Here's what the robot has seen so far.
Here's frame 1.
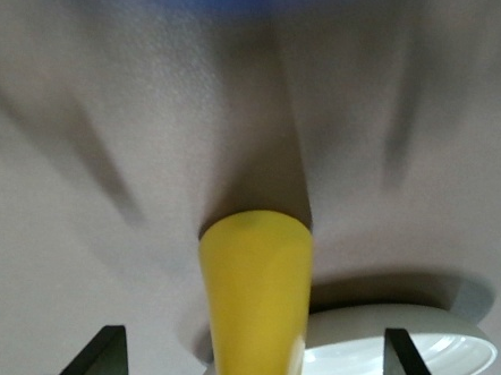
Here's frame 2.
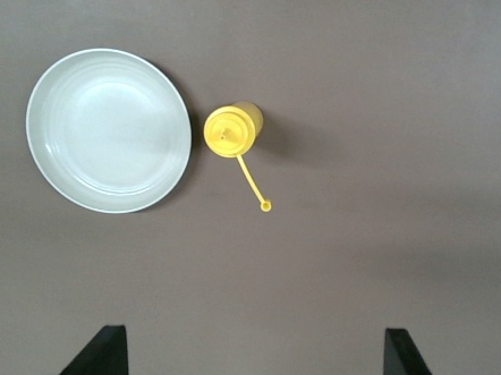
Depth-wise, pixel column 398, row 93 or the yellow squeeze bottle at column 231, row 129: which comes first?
yellow squeeze bottle at column 231, row 129
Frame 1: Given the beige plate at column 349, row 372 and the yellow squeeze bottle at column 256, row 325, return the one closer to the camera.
yellow squeeze bottle
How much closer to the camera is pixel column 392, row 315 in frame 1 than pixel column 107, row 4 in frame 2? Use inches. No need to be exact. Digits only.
12
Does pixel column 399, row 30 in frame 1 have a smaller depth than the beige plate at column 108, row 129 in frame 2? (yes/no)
yes
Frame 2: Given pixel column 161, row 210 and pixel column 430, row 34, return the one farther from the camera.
pixel column 161, row 210
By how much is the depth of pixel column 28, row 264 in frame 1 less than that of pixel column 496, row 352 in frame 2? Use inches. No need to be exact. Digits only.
16
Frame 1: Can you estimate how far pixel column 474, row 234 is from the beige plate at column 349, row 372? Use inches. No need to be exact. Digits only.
8
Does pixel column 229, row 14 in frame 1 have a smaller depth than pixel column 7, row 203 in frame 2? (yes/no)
yes
